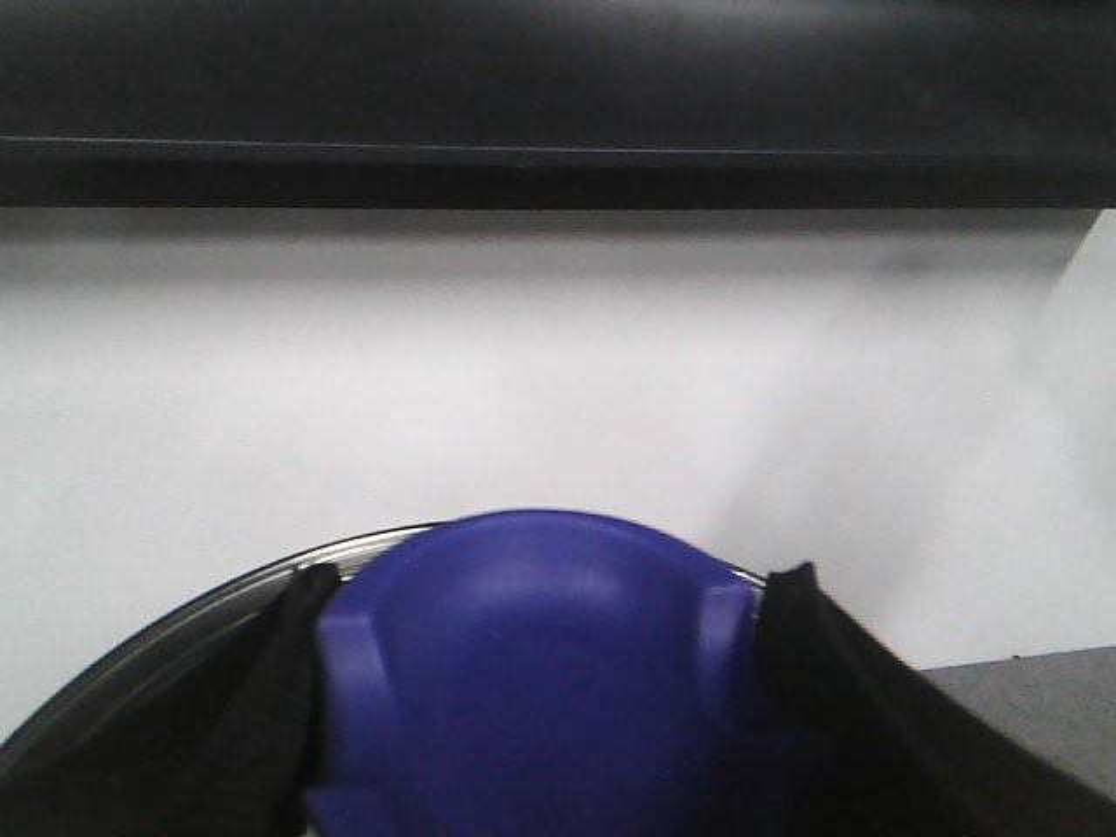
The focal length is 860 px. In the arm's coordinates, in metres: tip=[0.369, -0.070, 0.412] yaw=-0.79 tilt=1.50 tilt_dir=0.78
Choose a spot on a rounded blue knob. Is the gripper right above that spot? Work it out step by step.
Rounded blue knob: at (543, 682)
Spot straight below the gripper: (556, 628)
Error right in the image: about -0.001 m
Error up in the image: about -0.008 m
Image right, in the arm's axes = (cos(yaw), sin(yaw)) = (cos(-0.79), sin(-0.79)) = (0.704, -0.710)
Image up, in the arm's axes = (-sin(yaw), cos(yaw)) = (0.710, 0.704)
Move = error right * image right + error up * image up = -0.001 * (0.704, -0.710) + (-0.008) * (0.710, 0.704) = (-0.006, -0.005) m
Goal = tip + move = (0.369, -0.070) + (-0.006, -0.005) = (0.363, -0.075) m
Distance to move = sqrt((-0.006)^2 + (-0.005)^2) = 0.008 m
Lined up (within 0.02 m)? 0.008 < 0.02, so yes
